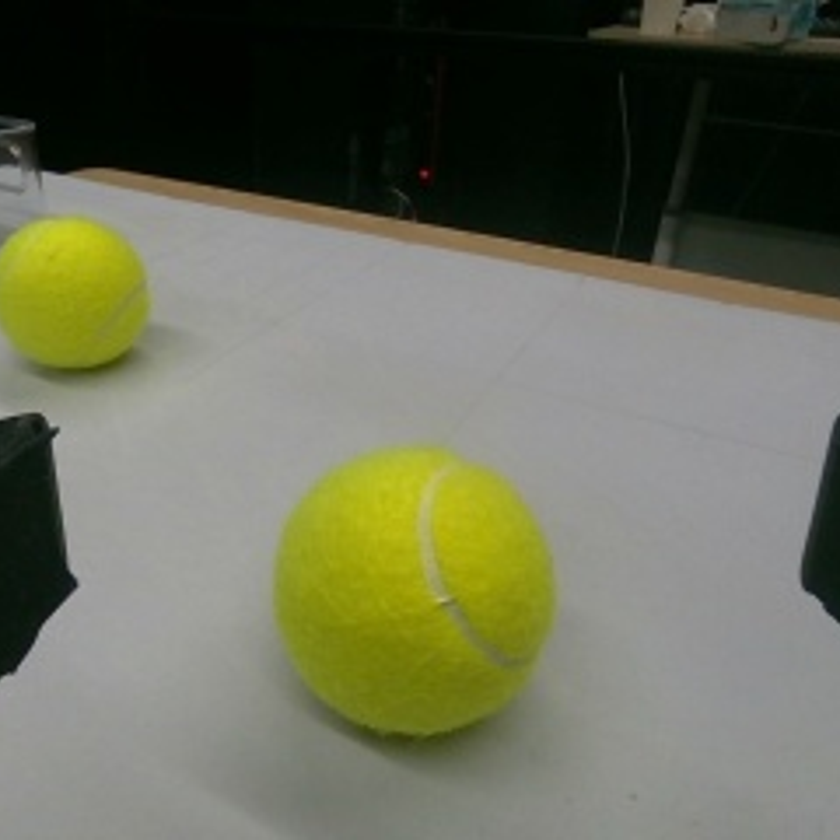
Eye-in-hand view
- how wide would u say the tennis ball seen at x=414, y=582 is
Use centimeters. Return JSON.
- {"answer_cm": 6.2}
